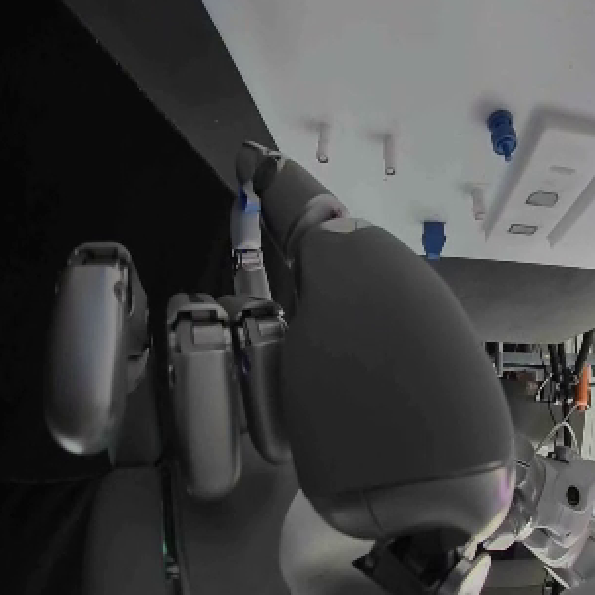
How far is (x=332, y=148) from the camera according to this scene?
15.8 cm

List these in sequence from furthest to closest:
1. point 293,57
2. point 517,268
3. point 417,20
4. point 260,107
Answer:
point 517,268, point 260,107, point 293,57, point 417,20

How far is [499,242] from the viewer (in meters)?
0.188

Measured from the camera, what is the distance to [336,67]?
107mm

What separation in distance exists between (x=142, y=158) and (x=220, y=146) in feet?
0.196

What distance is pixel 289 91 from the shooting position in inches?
4.94

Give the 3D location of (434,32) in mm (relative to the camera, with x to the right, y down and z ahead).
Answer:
(58, -88, 78)

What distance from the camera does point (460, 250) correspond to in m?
0.232

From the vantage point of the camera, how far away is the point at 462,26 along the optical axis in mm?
71

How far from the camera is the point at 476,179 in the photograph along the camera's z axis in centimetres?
14.6

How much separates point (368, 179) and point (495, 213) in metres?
0.104

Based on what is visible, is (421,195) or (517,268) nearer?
(421,195)

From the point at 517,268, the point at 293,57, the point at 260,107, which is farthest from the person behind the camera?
the point at 517,268

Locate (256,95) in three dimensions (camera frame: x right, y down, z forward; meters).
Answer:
(-0.024, -0.092, 0.132)

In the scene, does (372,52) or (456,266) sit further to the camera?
(456,266)

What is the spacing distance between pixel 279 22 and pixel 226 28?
27 mm

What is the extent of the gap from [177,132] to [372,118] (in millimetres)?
143

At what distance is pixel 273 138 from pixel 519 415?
1.646 m

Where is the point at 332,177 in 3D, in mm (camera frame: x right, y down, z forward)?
(26, -71, 185)

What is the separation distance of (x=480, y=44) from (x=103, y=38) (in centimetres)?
20.1

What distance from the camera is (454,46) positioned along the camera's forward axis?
8.0cm

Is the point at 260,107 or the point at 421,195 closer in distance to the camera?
the point at 260,107

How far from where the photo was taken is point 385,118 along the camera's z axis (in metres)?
0.128
